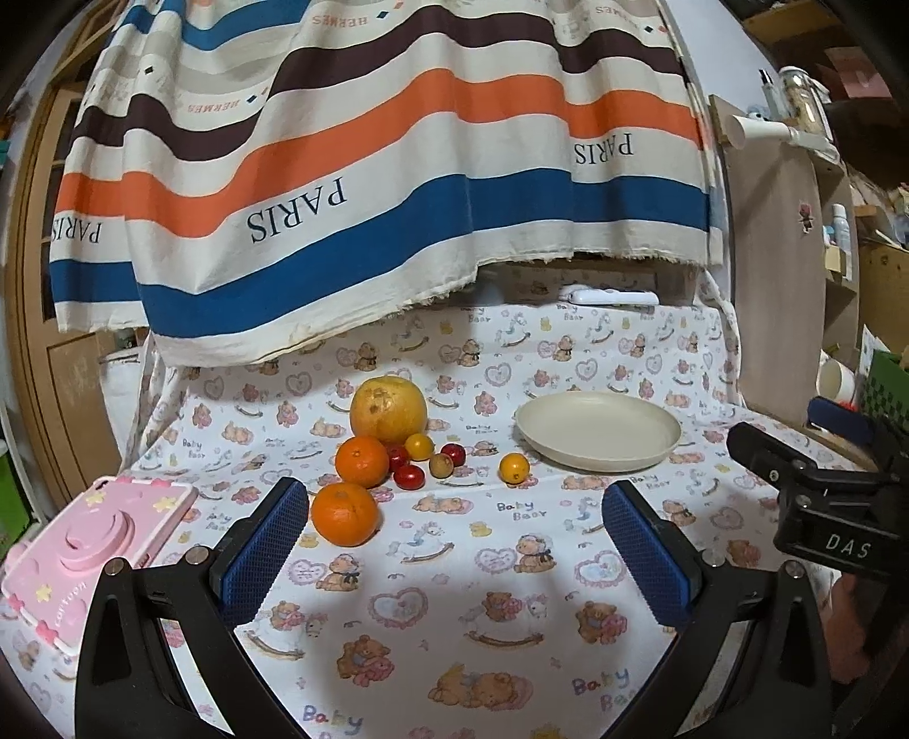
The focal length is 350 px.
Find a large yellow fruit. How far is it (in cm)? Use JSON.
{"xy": [386, 406], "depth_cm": 35.7}
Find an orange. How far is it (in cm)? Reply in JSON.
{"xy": [342, 509], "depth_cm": 21.9}
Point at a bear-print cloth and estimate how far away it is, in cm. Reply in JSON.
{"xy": [493, 611], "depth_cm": 17.1}
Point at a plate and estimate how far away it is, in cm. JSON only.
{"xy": [597, 432], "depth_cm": 38.3}
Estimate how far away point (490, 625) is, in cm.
16.1
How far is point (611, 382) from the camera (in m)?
0.487
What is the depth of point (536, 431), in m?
0.390
